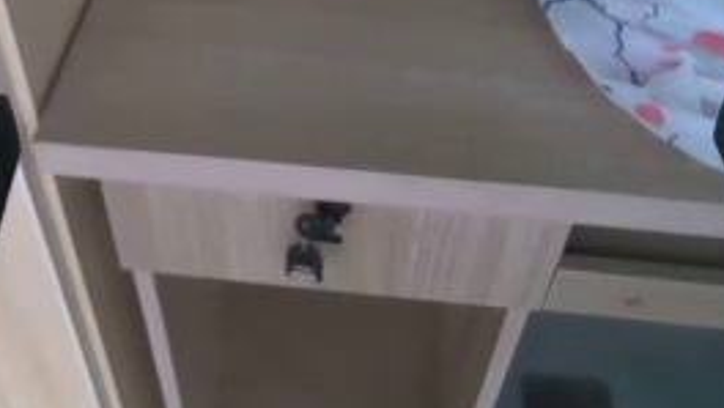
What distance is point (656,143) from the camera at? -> 51.8 cm
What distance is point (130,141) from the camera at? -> 48.9 cm
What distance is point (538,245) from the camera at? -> 55.1 cm
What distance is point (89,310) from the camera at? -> 63.1 cm
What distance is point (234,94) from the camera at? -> 51.6 cm
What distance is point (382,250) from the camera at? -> 55.8 cm
